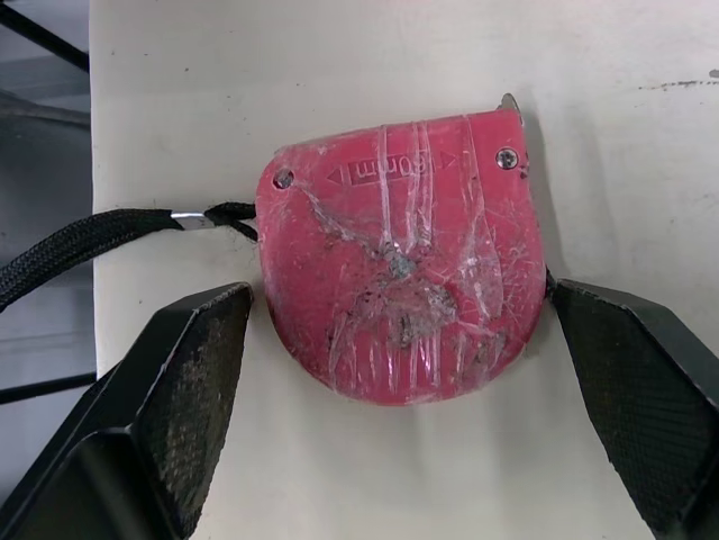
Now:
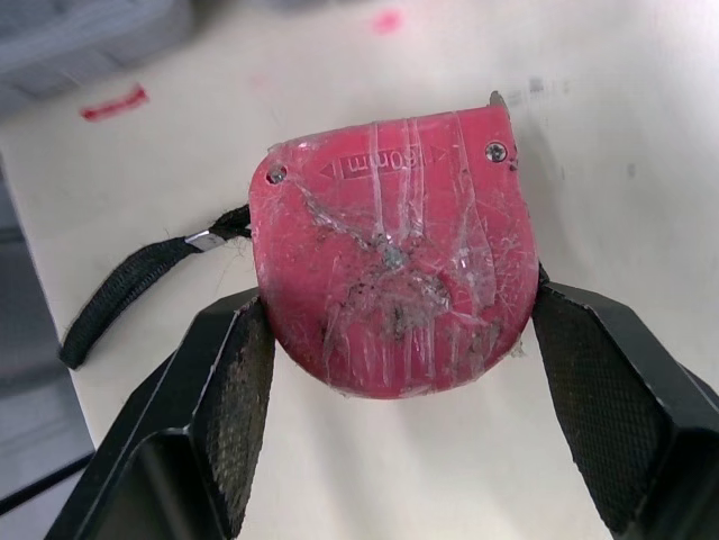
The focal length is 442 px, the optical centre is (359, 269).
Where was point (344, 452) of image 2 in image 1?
[387, 468]
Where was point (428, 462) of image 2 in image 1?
[485, 518]
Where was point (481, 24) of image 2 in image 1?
[702, 23]
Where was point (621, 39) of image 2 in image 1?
out of view
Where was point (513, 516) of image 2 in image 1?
out of view
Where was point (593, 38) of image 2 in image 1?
out of view
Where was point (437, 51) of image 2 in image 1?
[639, 39]
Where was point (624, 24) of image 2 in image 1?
out of view
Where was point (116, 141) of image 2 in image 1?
[249, 31]
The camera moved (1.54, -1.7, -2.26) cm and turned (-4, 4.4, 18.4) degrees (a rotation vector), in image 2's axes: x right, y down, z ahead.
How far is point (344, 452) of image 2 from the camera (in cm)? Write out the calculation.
Match in image 1: (387, 468)
Lens distortion: small
Corrected for the turn = (387, 468) rotated by (4, -4.4, -18.4) degrees = (408, 418)
Shift in x = 408 - 344 = 64 px
Pixels from centre = 408 - 359 = 49 px
Depth = (focal length × move right - pixels from centre × move ahead) / shift = (442 × 1.54 - 49 × (-2.26)) / 64 = (680.68 - (-110.74)) / 64 = 791.42 / 64 = 12.4 cm
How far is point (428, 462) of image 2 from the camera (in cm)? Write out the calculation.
Match in image 1: (485, 518)
Lens distortion: small
Corrected for the turn = (485, 518) rotated by (4, -4.4, -18.4) degrees = (509, 430)
Shift in x = 509 - 428 = 81 px
Pixels from centre = 509 - 359 = 150 px
Depth = (focal length × move right - pixels from centre × move ahead) / shift = (442 × 1.54 - 150 × (-2.26)) / 81 = (680.68 - (-339)) / 81 = 1019.68 / 81 = 12.6 cm
